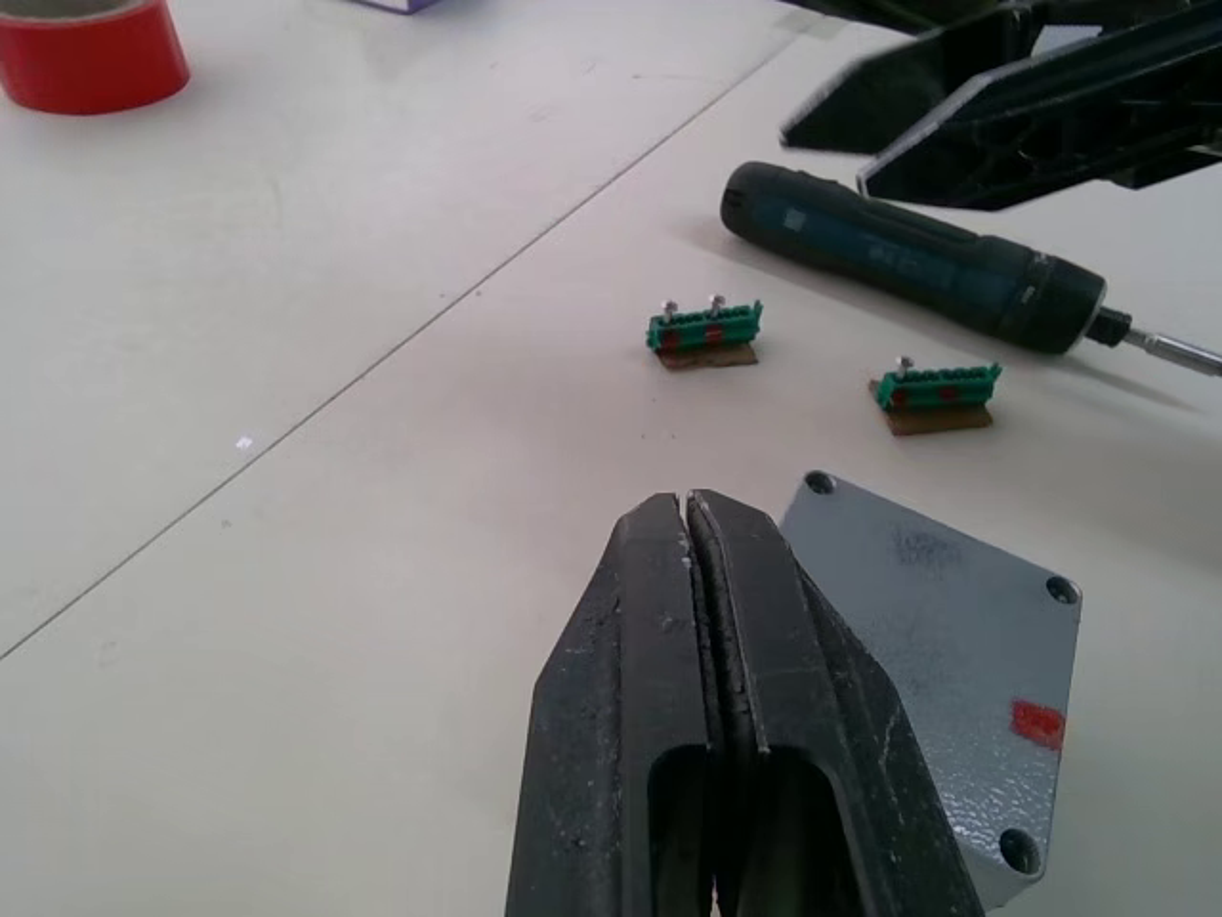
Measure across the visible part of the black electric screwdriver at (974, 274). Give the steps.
Real span ≈ 3.5 cm
Edges: (959, 321), (987, 238)
Span in pixels = √((987 - 959)² + (321 - 238)²) = 88 px
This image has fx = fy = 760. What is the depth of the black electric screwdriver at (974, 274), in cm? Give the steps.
Depth = focal length · real span / span in pixels = 760 · 3.5 / 88 = 30.2 cm
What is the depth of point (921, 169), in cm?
16.7
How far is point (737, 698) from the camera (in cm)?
6.2
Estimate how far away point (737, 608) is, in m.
0.069
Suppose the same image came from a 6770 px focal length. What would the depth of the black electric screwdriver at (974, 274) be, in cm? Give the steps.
Depth = focal length · real span / span in pixels = 6770 · 3.5 / 88 = 269.3 cm
